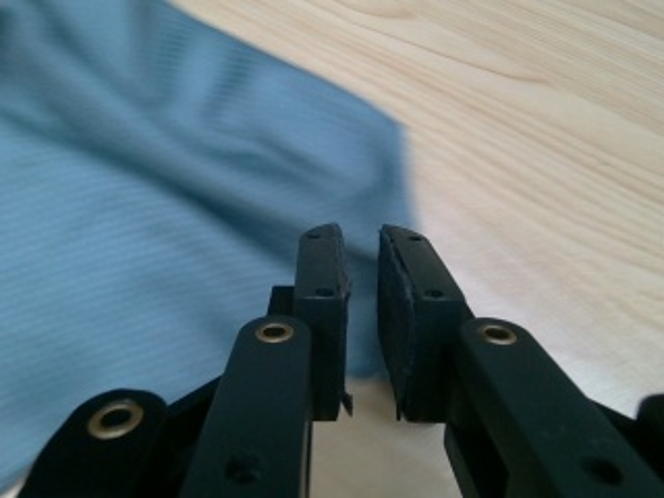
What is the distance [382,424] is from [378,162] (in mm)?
89

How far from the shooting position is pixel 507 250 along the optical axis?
5.98 inches

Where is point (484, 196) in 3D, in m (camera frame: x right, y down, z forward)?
(0.054, -0.019, 0.161)

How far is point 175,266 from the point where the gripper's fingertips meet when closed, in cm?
5.4

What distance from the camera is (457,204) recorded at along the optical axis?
0.522ft

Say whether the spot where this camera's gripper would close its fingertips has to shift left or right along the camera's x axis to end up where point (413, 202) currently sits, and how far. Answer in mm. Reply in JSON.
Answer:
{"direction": "right", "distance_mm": 22}

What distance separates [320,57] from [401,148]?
56 mm

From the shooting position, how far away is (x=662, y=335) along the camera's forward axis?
0.462 feet

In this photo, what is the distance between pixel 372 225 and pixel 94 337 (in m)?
0.088

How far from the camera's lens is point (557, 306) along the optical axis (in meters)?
0.144

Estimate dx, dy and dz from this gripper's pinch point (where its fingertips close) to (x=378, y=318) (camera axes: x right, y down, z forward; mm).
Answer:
(5, 11, 0)

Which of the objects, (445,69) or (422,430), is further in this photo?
(445,69)

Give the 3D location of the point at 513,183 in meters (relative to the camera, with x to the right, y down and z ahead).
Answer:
(0.065, -0.024, 0.164)

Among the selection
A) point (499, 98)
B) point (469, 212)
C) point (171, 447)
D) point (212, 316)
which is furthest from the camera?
point (499, 98)

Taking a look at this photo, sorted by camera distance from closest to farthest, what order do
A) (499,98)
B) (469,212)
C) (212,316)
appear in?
(212,316) → (469,212) → (499,98)

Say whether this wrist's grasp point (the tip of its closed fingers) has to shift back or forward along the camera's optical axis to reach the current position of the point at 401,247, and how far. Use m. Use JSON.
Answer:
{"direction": "back", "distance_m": 0.017}

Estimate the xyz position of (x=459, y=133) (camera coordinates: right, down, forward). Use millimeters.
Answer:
(49, -44, 172)

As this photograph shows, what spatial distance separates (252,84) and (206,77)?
1.7cm

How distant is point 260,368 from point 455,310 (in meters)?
0.035

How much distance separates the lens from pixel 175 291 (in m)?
0.125

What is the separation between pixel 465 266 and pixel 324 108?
0.079m

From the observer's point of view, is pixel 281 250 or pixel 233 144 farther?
pixel 233 144

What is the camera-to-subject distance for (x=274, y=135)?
166 millimetres

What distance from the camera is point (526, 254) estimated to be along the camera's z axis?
15.1 centimetres

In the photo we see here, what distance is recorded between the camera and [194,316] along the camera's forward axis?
122 millimetres

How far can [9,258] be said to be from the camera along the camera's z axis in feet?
0.421
